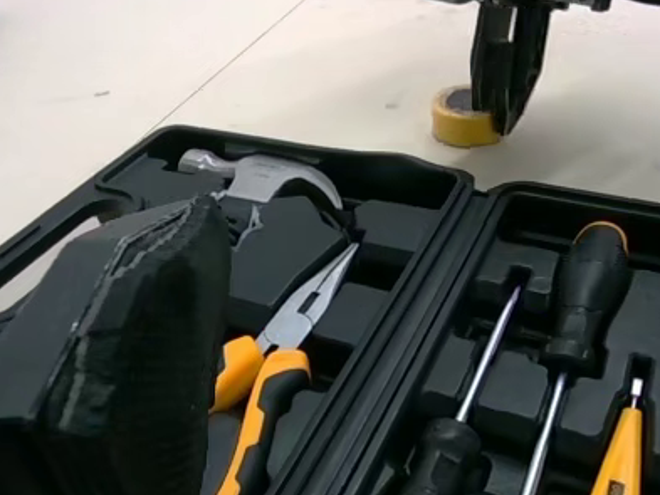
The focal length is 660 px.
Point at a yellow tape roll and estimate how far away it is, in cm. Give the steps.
Position in the image: (459, 126)
Endpoints: (432, 117), (489, 117)
Size in the image = 489 - 432 = 57 px
Actual size ~ 3.5 cm
Distance from the camera = focal length * actual size / size in the image = 660 * 3.5 / 57 = 40.5 cm
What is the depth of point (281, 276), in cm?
27.1
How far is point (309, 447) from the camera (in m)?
0.21
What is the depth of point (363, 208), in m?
0.31
